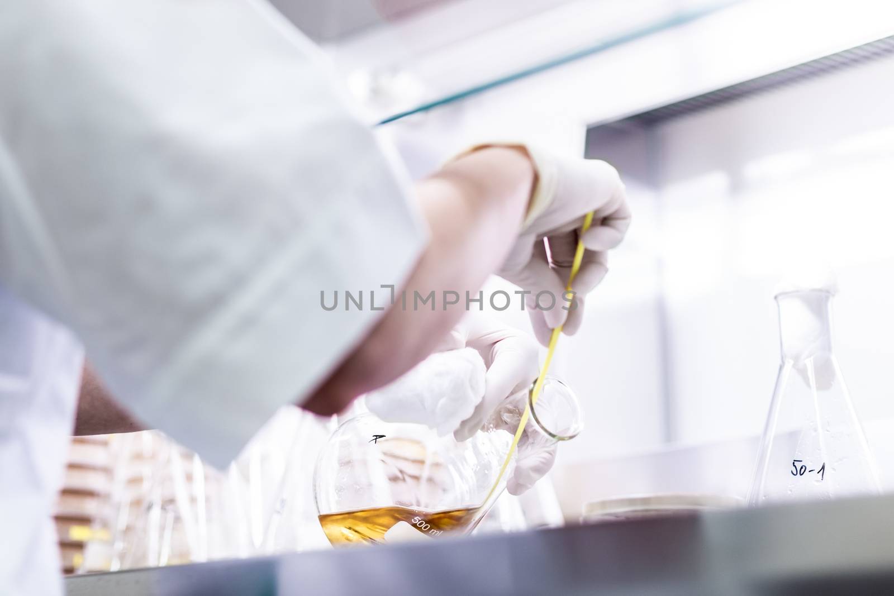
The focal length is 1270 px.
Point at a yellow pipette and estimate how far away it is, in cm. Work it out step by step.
Position in the image: (546, 362)
Edges: (485, 504), (592, 214)
Size in the image = √((592 - 485)² + (504 - 214)²) = 309 px
Actual size ≈ 19.4 cm
Distance = focal length × actual size / size in the image = 1270 × 19.4 / 309 = 79.7 cm
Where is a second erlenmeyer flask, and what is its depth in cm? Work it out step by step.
Position in the image: (811, 414)
Edges: (805, 290), (814, 497)
Size in the image = √((814 - 805)² + (497 - 290)²) = 207 px
Actual size ≈ 14.1 cm
Distance = focal length × actual size / size in the image = 1270 × 14.1 / 207 = 86.5 cm
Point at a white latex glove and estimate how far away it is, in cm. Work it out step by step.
Position in the image: (561, 236)
Edges: (542, 343), (581, 159)
Size in the image = √((581 - 542)² + (343 - 159)²) = 188 px
Actual size ≈ 11.7 cm
Distance = focal length × actual size / size in the image = 1270 × 11.7 / 188 = 79.0 cm
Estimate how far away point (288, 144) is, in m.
0.577
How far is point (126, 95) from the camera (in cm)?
56.6
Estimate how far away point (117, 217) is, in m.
0.568
